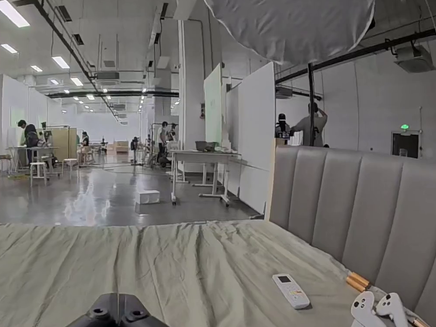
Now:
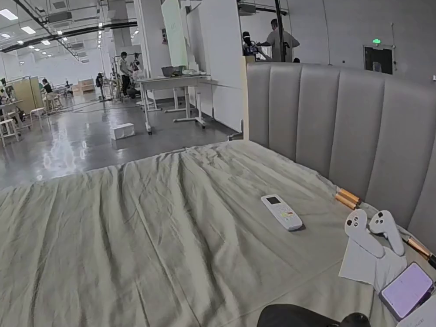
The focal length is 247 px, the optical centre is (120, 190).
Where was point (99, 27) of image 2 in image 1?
[143, 92]
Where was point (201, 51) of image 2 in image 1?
[235, 130]
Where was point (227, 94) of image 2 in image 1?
[254, 175]
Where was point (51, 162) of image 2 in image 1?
[72, 213]
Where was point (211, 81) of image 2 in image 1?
[241, 160]
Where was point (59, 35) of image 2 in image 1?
[104, 93]
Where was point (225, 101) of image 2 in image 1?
[252, 182]
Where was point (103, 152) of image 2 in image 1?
[125, 213]
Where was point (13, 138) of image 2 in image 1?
[41, 181]
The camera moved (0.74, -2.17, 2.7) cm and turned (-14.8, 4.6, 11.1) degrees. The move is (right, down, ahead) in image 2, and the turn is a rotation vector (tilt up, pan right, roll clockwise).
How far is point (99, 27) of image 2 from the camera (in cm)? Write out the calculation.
Match in image 1: (143, 92)
Lens distortion: too large to triangulate
Depth ≈ 620.2 cm
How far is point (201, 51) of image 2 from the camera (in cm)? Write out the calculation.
Match in image 1: (235, 130)
Lens distortion: too large to triangulate
Depth ≈ 318.7 cm
